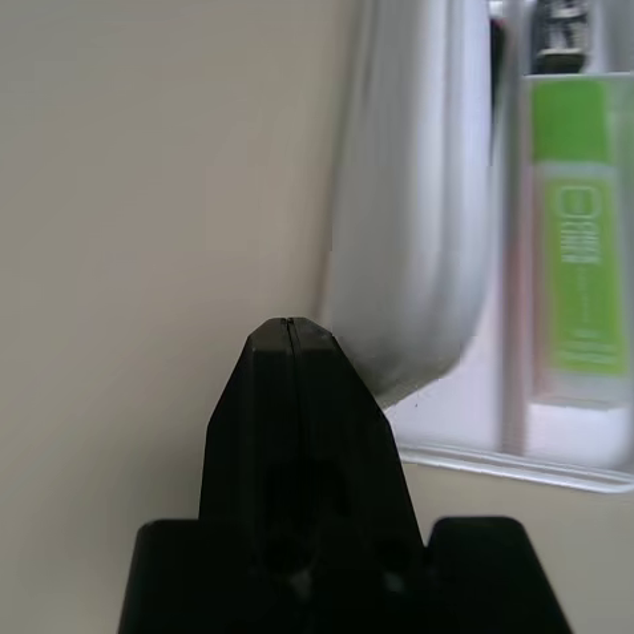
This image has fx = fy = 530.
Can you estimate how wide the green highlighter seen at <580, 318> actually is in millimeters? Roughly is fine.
24 mm

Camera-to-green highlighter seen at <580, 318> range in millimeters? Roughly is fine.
149 mm

